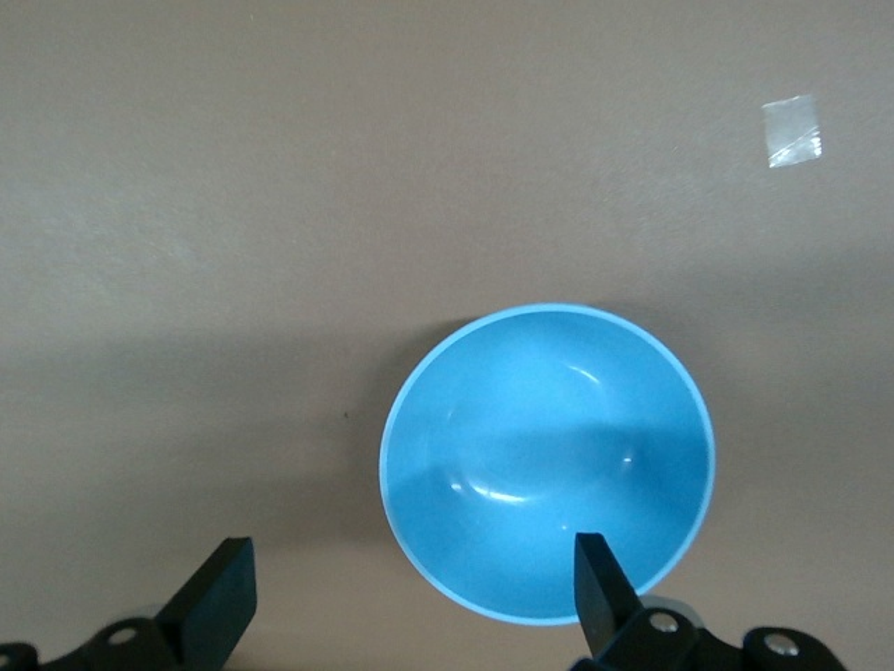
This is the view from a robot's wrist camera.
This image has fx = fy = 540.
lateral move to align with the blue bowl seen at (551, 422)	5.9cm right
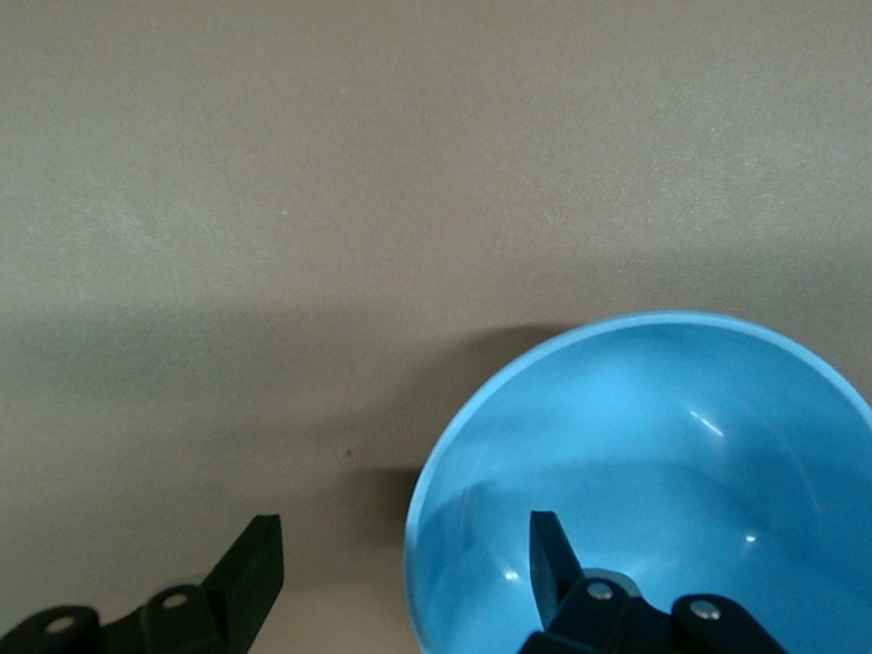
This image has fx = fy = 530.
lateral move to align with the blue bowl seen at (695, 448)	10.0cm right
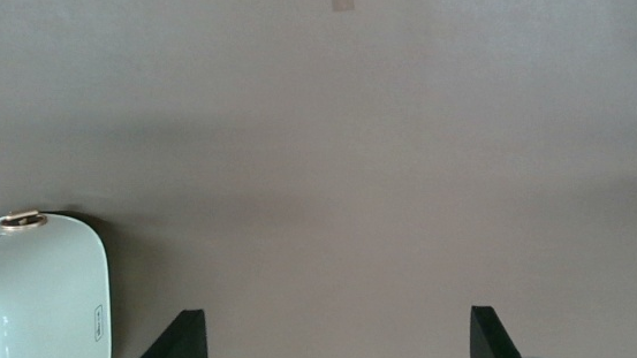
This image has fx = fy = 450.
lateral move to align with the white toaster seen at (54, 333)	29.1cm left
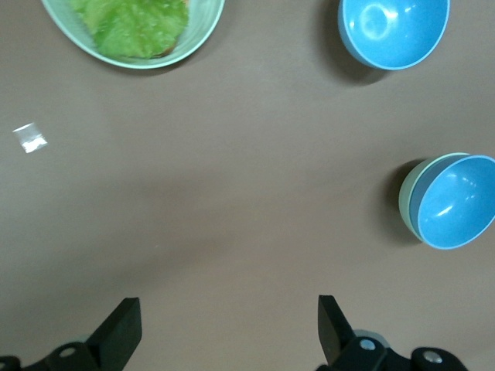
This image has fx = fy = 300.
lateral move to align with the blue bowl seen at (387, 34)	19.1cm right
